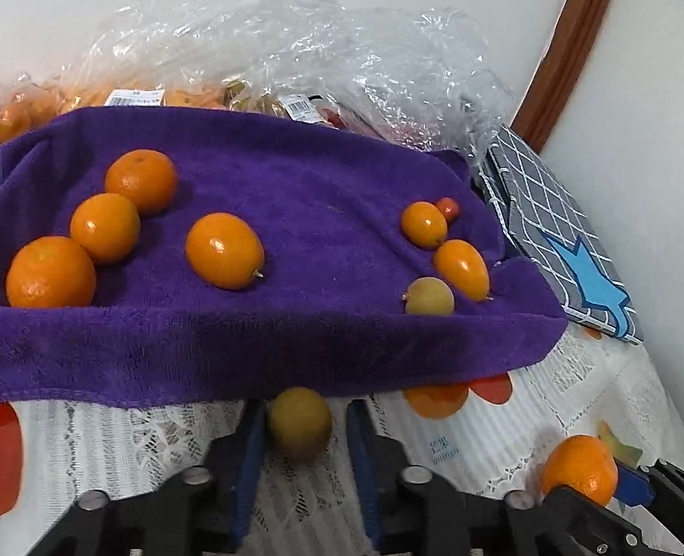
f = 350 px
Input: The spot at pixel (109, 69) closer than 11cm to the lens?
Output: No
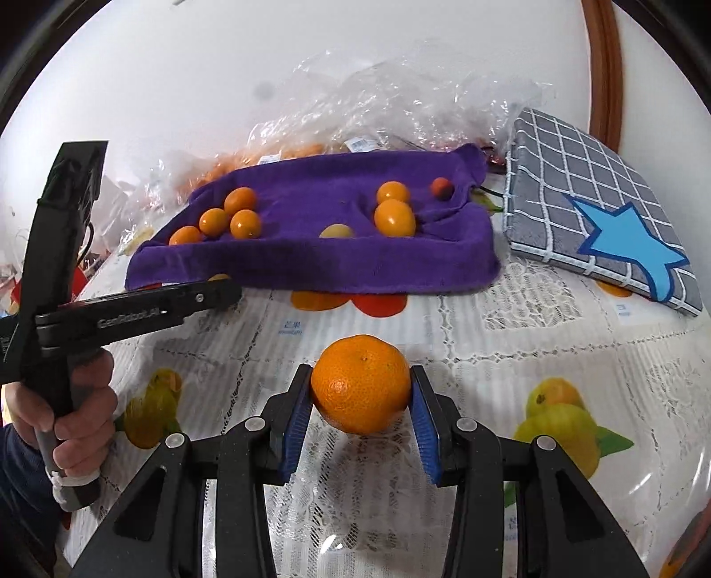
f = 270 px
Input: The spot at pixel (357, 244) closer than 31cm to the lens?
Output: Yes
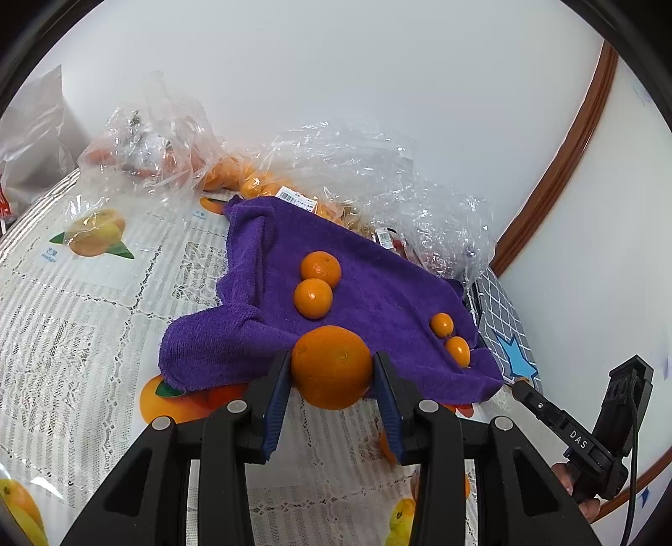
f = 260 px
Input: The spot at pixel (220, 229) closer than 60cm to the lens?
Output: Yes
